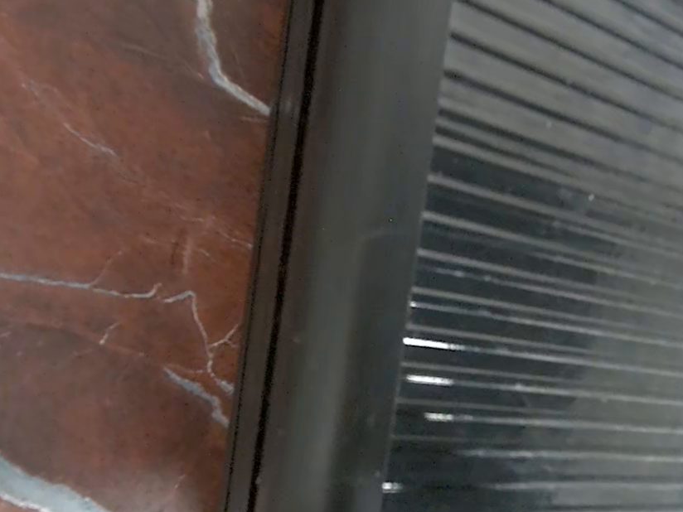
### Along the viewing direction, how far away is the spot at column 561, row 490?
approx. 3.9 inches

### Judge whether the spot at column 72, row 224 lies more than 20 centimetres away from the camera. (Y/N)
N

